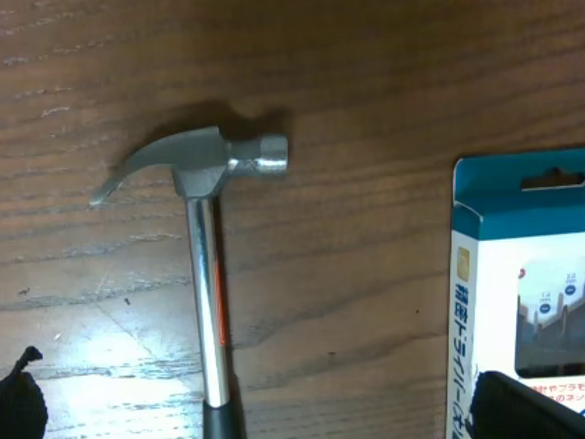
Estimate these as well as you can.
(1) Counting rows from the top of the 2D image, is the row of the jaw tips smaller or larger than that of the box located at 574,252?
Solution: The row number is larger for the jaw tips.
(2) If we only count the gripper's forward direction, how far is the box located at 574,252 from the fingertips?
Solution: Counting only the direction the gripper points, the box located at 574,252 is ahead of the jaw tips by 2.5 inches.
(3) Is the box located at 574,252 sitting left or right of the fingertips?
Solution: With respect to the fingers, the box located at 574,252 is located on the right.
